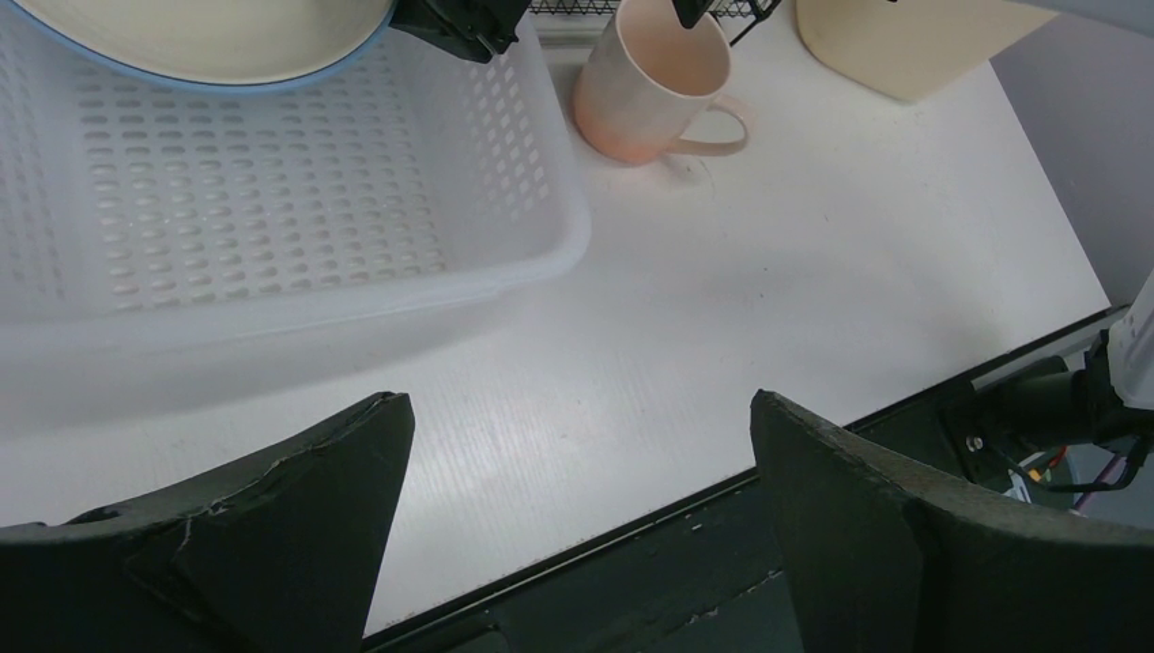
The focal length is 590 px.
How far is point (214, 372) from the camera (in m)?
0.32
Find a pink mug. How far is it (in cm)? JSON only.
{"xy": [647, 89], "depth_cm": 36.9}
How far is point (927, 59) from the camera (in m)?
0.56
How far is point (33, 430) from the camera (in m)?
0.29
